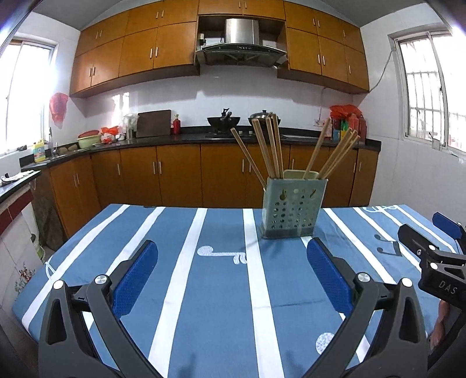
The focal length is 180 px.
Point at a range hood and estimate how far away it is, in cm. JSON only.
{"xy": [241, 49], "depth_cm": 125.4}
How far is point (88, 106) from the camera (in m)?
1.643
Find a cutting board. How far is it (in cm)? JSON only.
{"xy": [153, 124], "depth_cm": 176.5}
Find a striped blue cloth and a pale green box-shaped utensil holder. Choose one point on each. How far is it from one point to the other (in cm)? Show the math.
Striped blue cloth: pixel (229, 302), depth ≈ 22.7 cm
Pale green box-shaped utensil holder: pixel (291, 205), depth ≈ 35.8 cm
Gap across the image ≈ 18.5 cm
Depth gap = 35.8 − 22.7 = 13.1 cm
Straight-line distance = √(gap across the image² + depth gap²) = √(18.5² + 13.1²) = 22.7 cm
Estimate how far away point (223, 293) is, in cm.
24.4
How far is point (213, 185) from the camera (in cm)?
152.2
